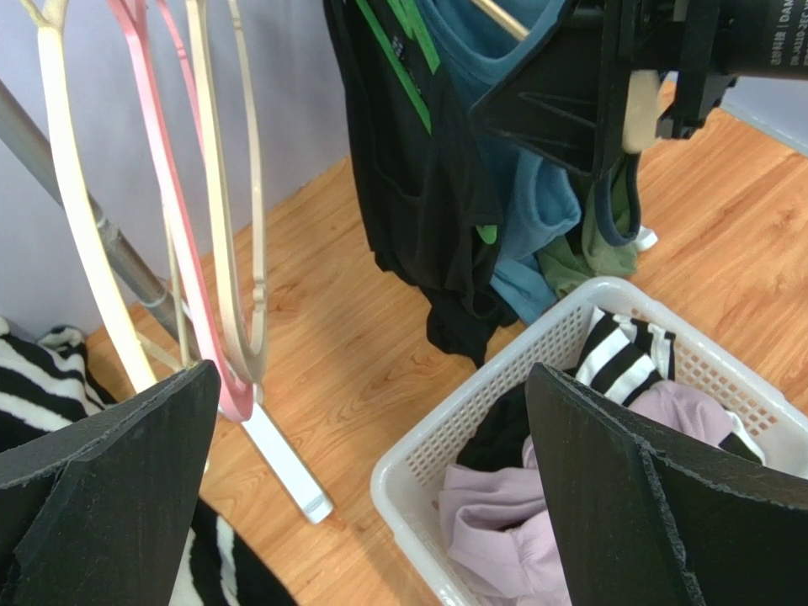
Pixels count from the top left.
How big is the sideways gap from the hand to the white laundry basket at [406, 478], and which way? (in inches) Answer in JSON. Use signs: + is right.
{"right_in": 1.2}
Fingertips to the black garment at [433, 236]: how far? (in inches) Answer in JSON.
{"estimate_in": 13.3}
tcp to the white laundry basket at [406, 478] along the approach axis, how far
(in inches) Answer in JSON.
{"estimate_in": 5.5}
